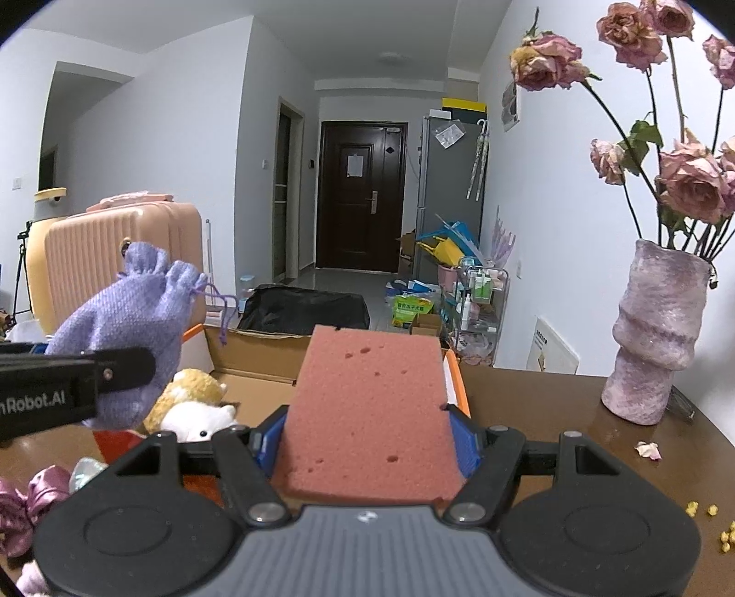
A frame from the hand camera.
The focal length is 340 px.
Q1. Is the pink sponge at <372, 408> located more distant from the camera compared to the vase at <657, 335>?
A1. No

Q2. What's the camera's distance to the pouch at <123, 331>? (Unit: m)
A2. 0.135 metres

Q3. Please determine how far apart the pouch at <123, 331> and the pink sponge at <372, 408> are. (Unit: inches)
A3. 4.9 inches

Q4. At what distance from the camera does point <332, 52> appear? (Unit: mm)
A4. 2809 millimetres

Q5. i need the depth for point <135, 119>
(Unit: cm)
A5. 219.9 centimetres

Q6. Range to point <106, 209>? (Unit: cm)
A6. 39.3 centimetres

